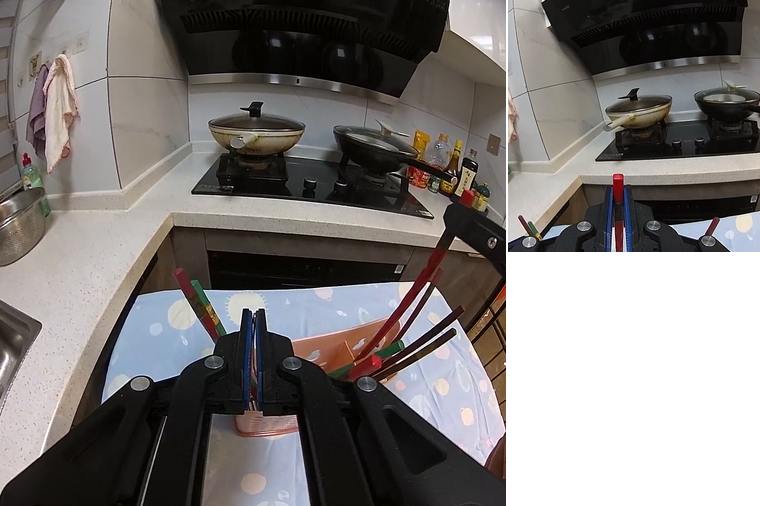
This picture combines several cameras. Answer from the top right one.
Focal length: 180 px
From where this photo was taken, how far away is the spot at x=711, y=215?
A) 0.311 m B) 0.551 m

B)

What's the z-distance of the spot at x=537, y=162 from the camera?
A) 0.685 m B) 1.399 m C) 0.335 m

A)

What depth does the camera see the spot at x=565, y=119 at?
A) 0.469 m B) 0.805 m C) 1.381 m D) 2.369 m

B)

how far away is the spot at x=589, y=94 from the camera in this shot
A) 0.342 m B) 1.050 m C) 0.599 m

B)

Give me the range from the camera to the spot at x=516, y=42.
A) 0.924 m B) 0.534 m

B)

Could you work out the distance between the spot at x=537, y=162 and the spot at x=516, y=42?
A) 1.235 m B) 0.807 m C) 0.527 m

C)

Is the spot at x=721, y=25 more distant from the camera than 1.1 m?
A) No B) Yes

A)

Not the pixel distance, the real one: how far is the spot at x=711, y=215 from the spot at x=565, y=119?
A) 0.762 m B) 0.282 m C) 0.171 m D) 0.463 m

A)

